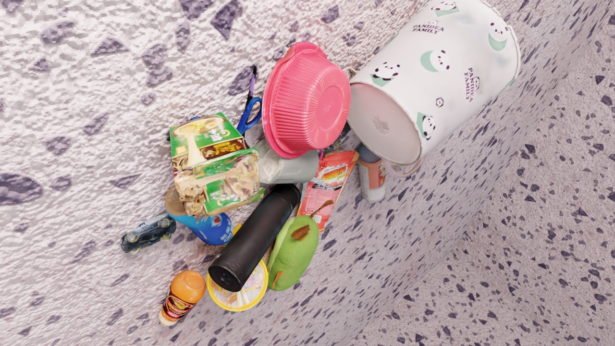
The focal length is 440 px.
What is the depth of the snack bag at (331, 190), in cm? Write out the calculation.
Opposite edges: (356, 152), (319, 229)
Real size across the view ≈ 20.1 cm
Size in the image = sqrt((356 - 319)^2 + (229 - 152)^2) = 85 px
Distance = focal length * real size / size in the image = 440 * 20.1 / 85 = 104.0 cm
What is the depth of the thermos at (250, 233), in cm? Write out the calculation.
Opposite edges: (292, 183), (220, 287)
Real size across the view ≈ 24.1 cm
Size in the image = sqrt((292 - 220)^2 + (287 - 183)^2) = 126 px
Distance = focal length * real size / size in the image = 440 * 24.1 / 126 = 84.2 cm
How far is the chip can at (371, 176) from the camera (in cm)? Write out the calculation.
Opposite edges: (361, 143), (369, 202)
Real size across the view ≈ 15.5 cm
Size in the image = sqrt((369 - 361)^2 + (202 - 143)^2) = 60 px
Distance = focal length * real size / size in the image = 440 * 15.5 / 60 = 113.7 cm
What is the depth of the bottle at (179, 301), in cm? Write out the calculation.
Opposite edges: (202, 275), (159, 321)
Real size across the view ≈ 12.7 cm
Size in the image = sqrt((202 - 159)^2 + (321 - 275)^2) = 63 px
Distance = focal length * real size / size in the image = 440 * 12.7 / 63 = 88.7 cm
